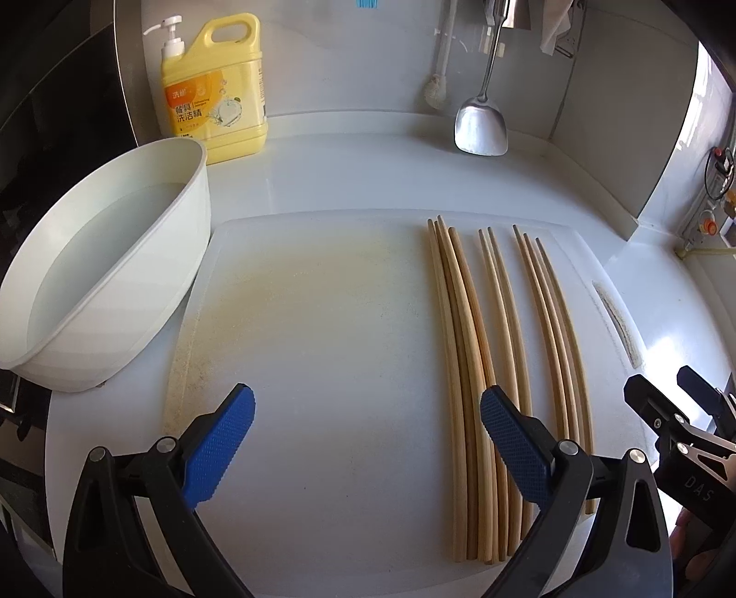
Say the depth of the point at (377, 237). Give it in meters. 0.219 meters
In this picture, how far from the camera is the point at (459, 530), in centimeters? 10.1 centimeters
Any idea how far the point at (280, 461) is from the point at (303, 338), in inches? 2.8 inches
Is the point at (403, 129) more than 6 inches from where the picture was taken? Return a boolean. true
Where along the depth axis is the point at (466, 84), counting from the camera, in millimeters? 338 millimeters
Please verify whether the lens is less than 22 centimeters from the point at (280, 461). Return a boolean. true
